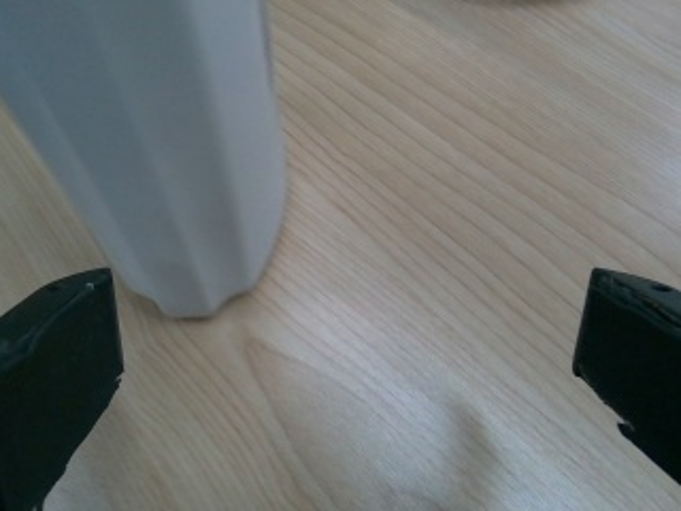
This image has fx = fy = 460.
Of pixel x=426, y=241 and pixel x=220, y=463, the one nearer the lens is pixel x=220, y=463.
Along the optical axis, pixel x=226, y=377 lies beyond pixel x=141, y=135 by 5cm.
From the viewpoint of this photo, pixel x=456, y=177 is 18cm away.
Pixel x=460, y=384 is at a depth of 14cm.
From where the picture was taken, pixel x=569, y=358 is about 15cm away.
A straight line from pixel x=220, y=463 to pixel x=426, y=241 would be 10cm long.
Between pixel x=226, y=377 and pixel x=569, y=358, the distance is 10cm.
